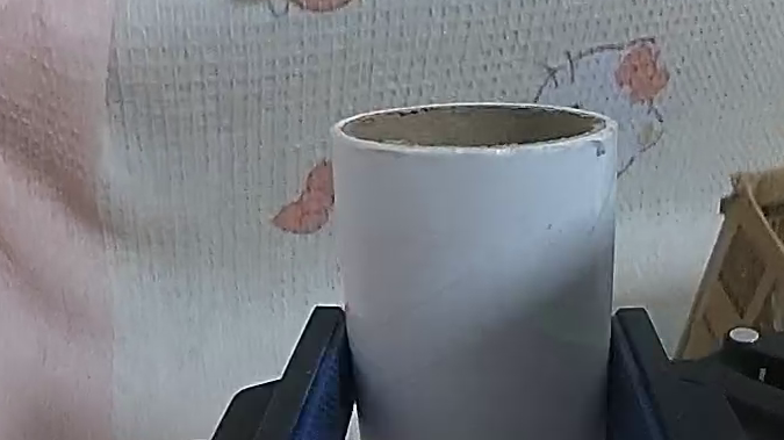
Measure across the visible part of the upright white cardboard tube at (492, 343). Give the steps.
Real size ≈ 3.9 cm
Endpoints: (349, 343), (609, 343)
Size in pixels = 609 - 349 = 260 px
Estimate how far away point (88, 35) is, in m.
0.321
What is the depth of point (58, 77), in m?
0.320
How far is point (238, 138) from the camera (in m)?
0.394
